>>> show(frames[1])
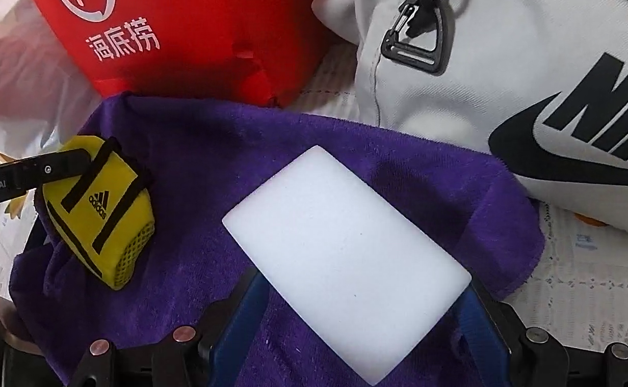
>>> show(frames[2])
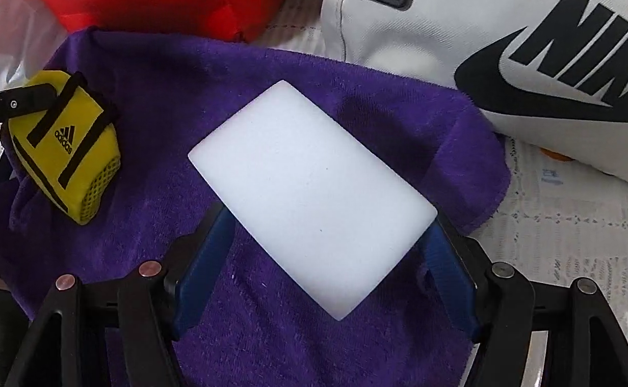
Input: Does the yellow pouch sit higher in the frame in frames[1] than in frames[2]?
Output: no
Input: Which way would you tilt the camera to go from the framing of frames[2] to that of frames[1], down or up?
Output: up
